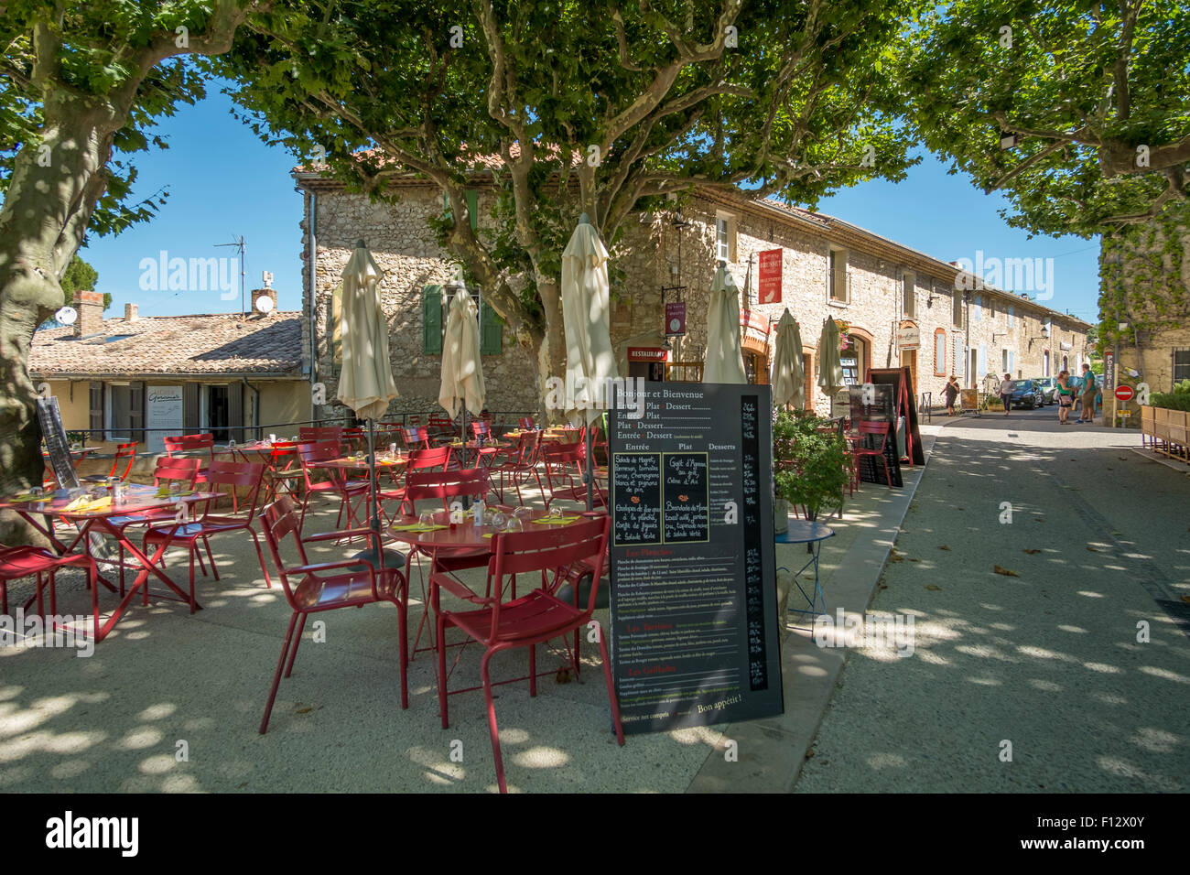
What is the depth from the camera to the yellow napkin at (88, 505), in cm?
404.3
